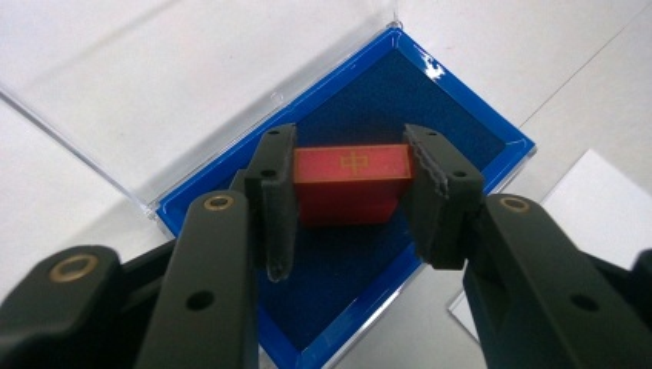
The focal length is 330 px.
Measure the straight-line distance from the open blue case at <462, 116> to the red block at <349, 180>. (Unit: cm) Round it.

8 centimetres.

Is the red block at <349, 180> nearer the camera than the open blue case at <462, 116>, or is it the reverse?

The red block.

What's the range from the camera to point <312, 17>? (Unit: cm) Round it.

18 centimetres.

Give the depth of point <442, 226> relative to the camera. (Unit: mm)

82 millimetres.

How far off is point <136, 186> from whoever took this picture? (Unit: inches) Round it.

6 inches.

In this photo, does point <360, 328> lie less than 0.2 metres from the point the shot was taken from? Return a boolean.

True

